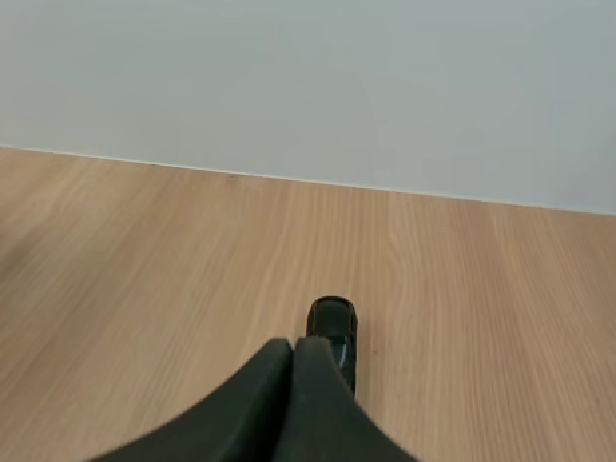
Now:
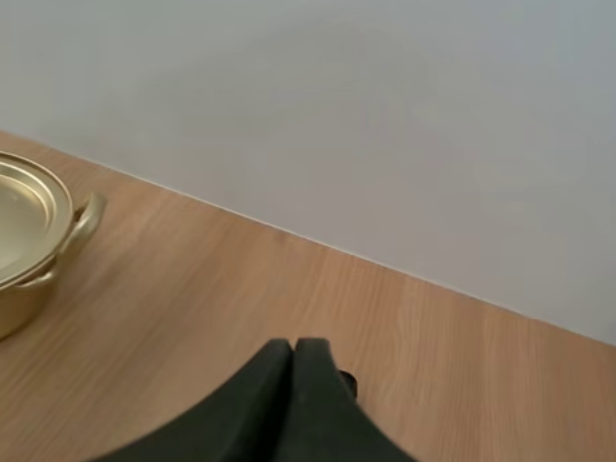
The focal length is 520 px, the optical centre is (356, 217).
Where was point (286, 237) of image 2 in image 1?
[238, 179]
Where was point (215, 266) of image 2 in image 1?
[154, 222]
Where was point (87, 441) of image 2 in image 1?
out of view
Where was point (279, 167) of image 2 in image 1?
[208, 91]
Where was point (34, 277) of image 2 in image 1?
out of view
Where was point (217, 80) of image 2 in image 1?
out of view
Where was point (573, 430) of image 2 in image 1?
out of view
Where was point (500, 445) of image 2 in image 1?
[550, 345]
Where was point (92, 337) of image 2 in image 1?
out of view
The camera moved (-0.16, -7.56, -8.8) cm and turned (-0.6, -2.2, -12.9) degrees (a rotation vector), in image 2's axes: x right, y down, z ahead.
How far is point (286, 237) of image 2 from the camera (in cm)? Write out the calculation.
Match in image 1: (238, 179)
Lens distortion: small
With the camera's turn undone = (238, 179) rotated by (0.6, 2.2, 12.9) degrees = (270, 151)
Shift in y = 151 - 237 = -86 px
Pixels from centre = 151 - 217 = -66 px
Depth = (focal length * move down - pixels from centre * move ahead) / shift = (520 * (-7.56) - (-66) * (-8.8)) / (-86) = (-3931.2 - 580.8) / (-86) = -4512 / (-86) = 52.5 cm
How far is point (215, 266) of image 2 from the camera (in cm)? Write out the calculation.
Match in image 1: (154, 222)
Lens distortion: small
With the camera's turn undone = (154, 222) rotated by (0.6, 2.2, 12.9) degrees = (181, 174)
Shift in y = 174 - 266 = -92 px
Pixels from centre = 174 - 217 = -43 px
Depth = (focal length * move down - pixels from centre * move ahead) / shift = (520 * (-7.56) - (-43) * (-8.8)) / (-92) = (-3931.2 - 378.4) / (-92) = -4309.6 / (-92) = 46.8 cm
